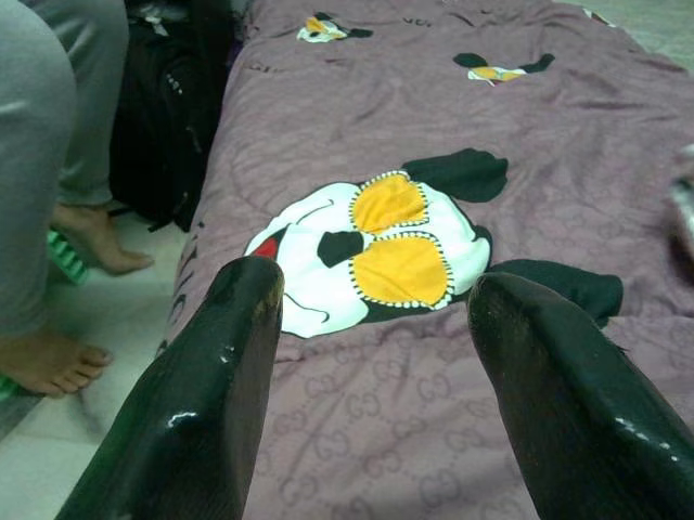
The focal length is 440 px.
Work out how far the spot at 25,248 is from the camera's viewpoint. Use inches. ~21.9 in
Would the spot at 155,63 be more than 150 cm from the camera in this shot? no
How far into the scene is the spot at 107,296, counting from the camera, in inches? ~36.1 in
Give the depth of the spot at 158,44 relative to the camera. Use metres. ~0.933 m
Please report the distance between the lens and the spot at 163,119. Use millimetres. ~916 mm
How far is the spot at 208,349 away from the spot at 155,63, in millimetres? ~1011 mm
